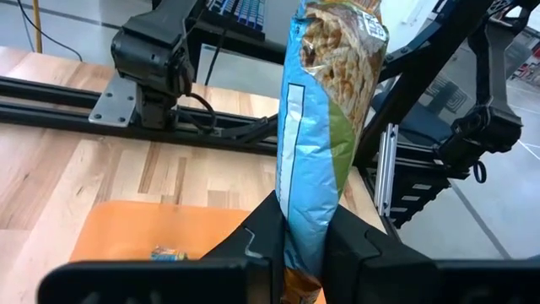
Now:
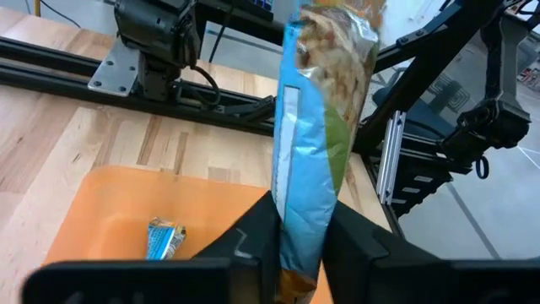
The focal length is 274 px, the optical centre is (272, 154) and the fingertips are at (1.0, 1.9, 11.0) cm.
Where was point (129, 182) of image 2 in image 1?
[131, 214]
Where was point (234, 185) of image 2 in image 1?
[232, 210]
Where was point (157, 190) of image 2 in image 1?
[158, 219]
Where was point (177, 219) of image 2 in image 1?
[179, 246]
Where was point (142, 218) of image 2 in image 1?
[144, 247]
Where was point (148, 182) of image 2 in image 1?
[149, 213]
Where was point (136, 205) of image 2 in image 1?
[138, 235]
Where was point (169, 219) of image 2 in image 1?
[171, 247]
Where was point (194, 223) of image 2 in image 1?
[195, 248]
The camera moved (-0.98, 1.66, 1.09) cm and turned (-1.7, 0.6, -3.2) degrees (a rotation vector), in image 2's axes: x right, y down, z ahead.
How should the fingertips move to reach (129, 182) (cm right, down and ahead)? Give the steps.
Same point in image 1: (131, 214)
Lens distortion: small
Without the rotation = (131, 214) rotated by (1.7, -0.6, 3.2) degrees = (125, 198)
Shift in y = 198 - 182 = 16 px
Pixels from centre = 198 - 154 = 44 px
Depth = (focal length · move down - pixels from centre · move ahead) / shift = (274 · 1.66 - 44 · 1.09) / 16 = (454.84 - 47.96) / 16 = 406.88 / 16 = 25.4 cm
Right of the camera = (x - centre x) · depth / focal length = (129 - 272) · 25.4 / 274 = -13.3 cm
Down from the camera = (y - centre y) · depth / focal length = (182 - 154) · 25.4 / 274 = 2.6 cm
Offset = (right, down, depth) - fingertips = (-13.3, 2.6, 25.4) - (1.0, 1.9, 11.0) = (-14.3, 0.7, 14.4) cm
Would closing now pinch that exact spot? no
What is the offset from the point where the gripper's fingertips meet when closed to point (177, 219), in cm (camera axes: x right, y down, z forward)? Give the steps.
Same point in image 1: (179, 246)
Lens distortion: small
Without the rotation = (179, 246) rotated by (1.7, -0.6, 3.2) degrees = (172, 232)
Shift in y = 232 - 219 = 13 px
Pixels from centre = 232 - 154 = 78 px
Depth = (focal length · move down - pixels from centre · move ahead) / shift = (274 · 1.66 - 78 · 1.09) / 13 = (454.84 - 85.02) / 13 = 369.82 / 13 = 28.4 cm
Right of the camera = (x - centre x) · depth / focal length = (177 - 272) · 28.4 / 274 = -9.8 cm
Down from the camera = (y - centre y) · depth / focal length = (219 - 154) · 28.4 / 274 = 6.7 cm
Offset = (right, down, depth) - fingertips = (-9.8, 6.7, 28.4) - (1.0, 1.9, 11.0) = (-10.8, 4.8, 17.4) cm
Would closing now pinch that exact spot? no
